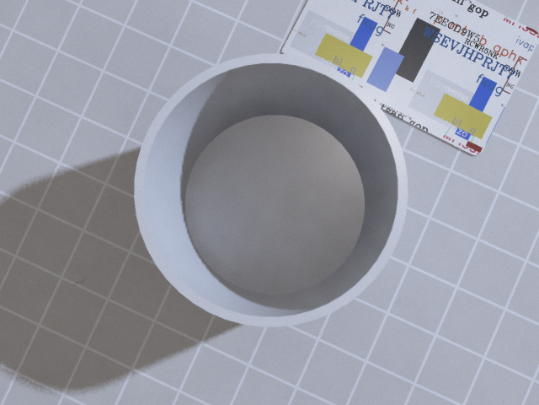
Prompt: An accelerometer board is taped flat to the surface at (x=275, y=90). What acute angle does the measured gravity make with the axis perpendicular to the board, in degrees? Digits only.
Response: 87

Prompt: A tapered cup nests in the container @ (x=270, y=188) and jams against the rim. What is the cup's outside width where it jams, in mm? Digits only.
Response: 74

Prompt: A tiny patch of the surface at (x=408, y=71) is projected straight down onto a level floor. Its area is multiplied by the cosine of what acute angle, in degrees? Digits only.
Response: 0

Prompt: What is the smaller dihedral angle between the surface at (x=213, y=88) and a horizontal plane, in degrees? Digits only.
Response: 88

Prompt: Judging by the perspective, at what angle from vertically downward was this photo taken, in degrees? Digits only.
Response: 4

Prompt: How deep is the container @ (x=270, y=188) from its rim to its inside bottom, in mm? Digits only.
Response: 64

